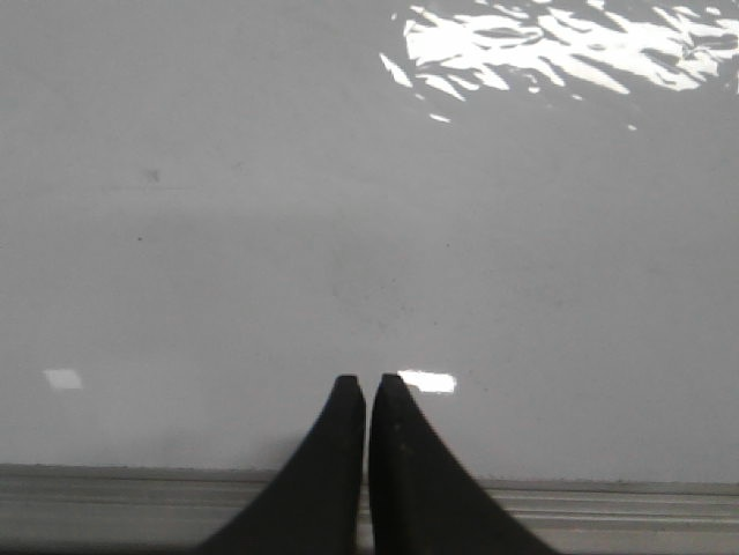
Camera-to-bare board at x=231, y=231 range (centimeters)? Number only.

15.4

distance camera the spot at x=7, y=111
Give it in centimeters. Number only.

15.8

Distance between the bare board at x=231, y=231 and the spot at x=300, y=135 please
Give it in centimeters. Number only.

3.3

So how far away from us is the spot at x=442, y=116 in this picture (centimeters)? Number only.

15.9

